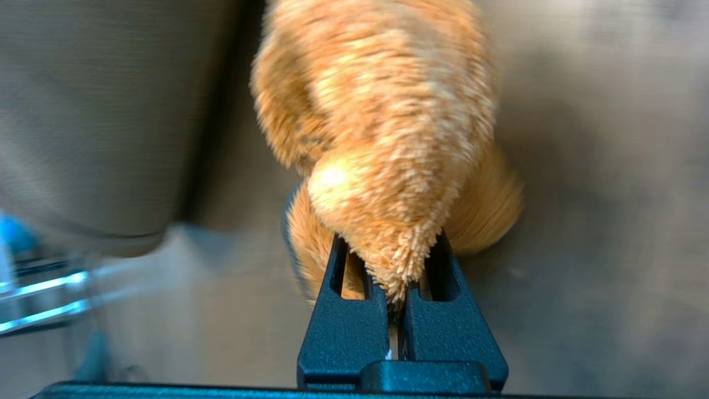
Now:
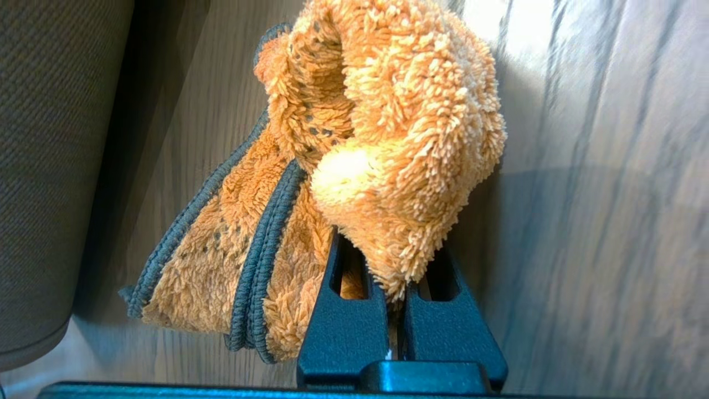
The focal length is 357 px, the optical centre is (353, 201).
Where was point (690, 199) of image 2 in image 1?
out of view
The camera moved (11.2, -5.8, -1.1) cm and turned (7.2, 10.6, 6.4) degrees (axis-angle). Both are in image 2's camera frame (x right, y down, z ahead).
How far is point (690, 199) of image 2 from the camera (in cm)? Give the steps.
Same point in image 1: out of view, so can't triangulate
Estimated depth ≈ 9.4 cm
